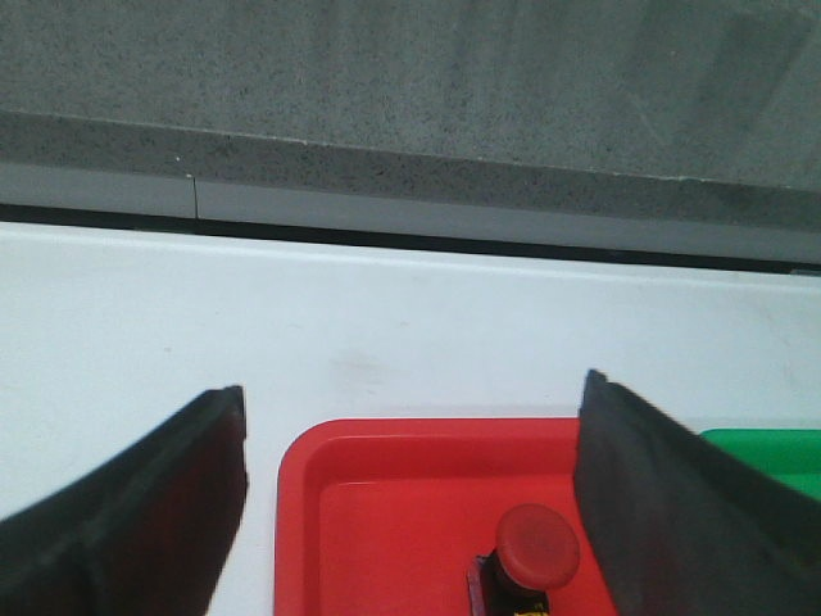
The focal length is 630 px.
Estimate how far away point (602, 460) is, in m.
0.10
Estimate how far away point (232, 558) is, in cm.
33.1
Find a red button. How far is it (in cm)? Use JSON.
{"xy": [536, 544], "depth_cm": 28.0}
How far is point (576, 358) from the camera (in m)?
0.48
